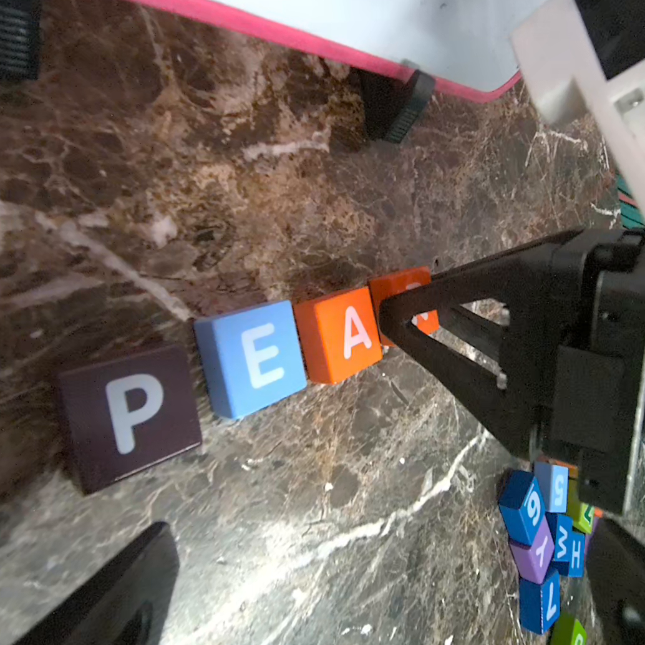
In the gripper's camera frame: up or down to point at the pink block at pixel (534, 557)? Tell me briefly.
I'd say down.
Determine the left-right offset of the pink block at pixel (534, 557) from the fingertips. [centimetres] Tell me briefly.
9.9 centimetres right, roughly.
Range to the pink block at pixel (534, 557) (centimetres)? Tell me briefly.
26.7 centimetres from the camera.
